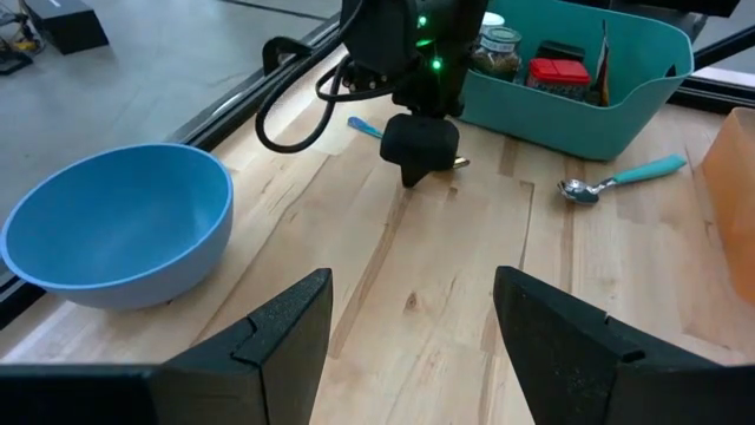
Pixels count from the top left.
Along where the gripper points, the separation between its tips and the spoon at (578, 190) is 29.0 cm.
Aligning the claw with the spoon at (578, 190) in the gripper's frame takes 19.7 cm to the right and 5.6 cm down.
